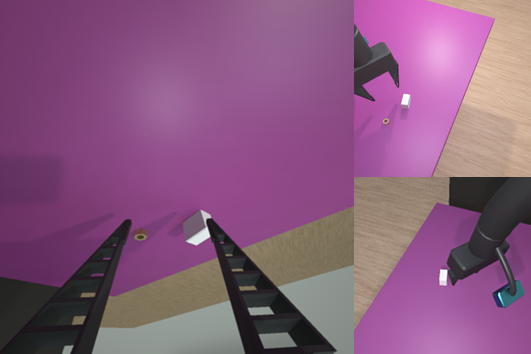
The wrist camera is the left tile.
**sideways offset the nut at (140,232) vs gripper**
For the nut at (140,232): 4.1 centimetres to the left.

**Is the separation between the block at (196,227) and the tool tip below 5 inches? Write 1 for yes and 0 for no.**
1

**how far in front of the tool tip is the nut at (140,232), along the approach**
3.5 centimetres from the fingertips.

